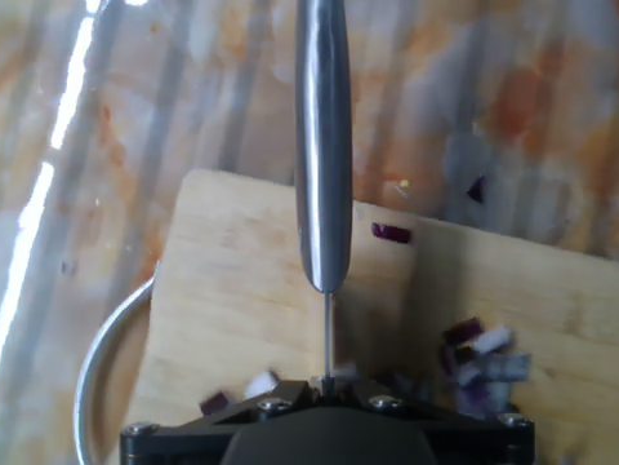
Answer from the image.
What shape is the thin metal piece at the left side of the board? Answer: A curved loop
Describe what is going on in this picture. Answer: A black gripper is over a pale wooden cutting board, with a shiny metal knife handle pointing away from it. Chopped purple and white pieces that look like red onion lie on the board, and a couple of bits have strayed near or past its edge. The surface underneath is glossy with a mottled orange, white and grey pattern.
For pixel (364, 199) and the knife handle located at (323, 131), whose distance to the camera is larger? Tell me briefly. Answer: Pixel (364, 199) is the more distant one.
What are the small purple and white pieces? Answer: Chopped red onion
